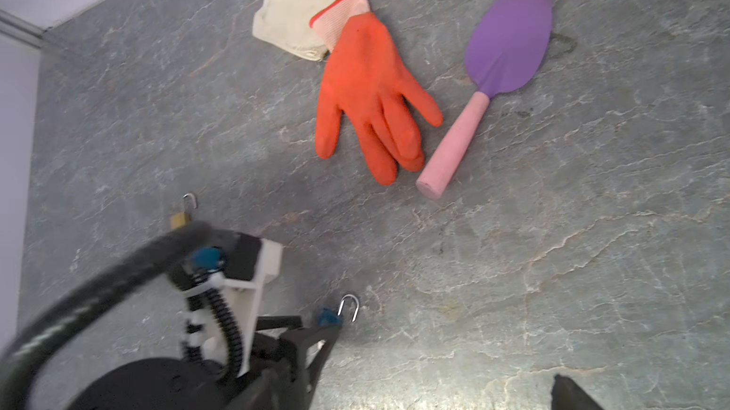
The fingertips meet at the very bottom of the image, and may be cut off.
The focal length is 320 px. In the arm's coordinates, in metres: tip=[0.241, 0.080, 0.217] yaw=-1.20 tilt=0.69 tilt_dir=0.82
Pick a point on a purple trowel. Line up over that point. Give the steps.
Purple trowel: at (509, 41)
Going straight down, the gripper lands at: (485, 306)
Error right in the image: about 0.032 m
Error up in the image: about 0.228 m
Image right, in the arm's axes = (cos(yaw), sin(yaw)) = (cos(-1.20), sin(-1.20)) = (0.362, -0.932)
Image up, in the arm's axes = (-sin(yaw), cos(yaw)) = (0.932, 0.362)
Move = error right * image right + error up * image up = 0.032 * (0.362, -0.932) + 0.228 * (0.932, 0.362) = (0.224, 0.053) m
New position = tip + move = (0.241, 0.080) + (0.224, 0.053) = (0.465, 0.133) m
Distance to move = sqrt(0.224^2 + 0.053^2) = 0.230 m
Lined up before moving (within 0.02 m)? 0.230 >= 0.02, so no
